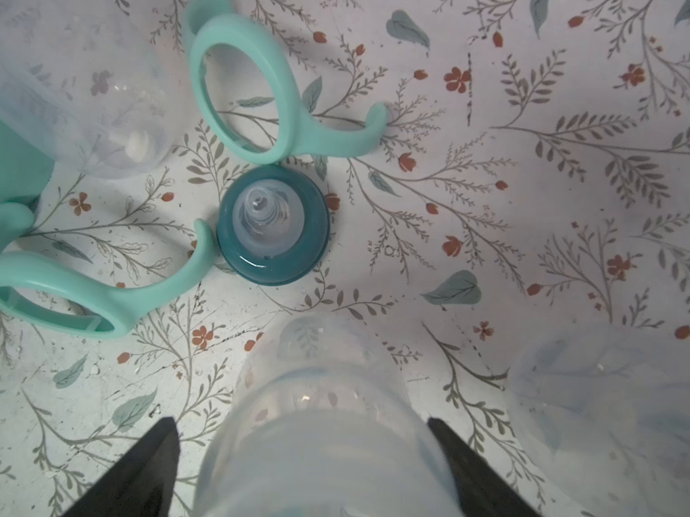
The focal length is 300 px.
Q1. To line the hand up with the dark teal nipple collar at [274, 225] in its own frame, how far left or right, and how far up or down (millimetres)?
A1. Go 16 millimetres left and 33 millimetres up.

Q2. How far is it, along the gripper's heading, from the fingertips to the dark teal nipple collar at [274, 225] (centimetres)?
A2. 9.3 centimetres forward.

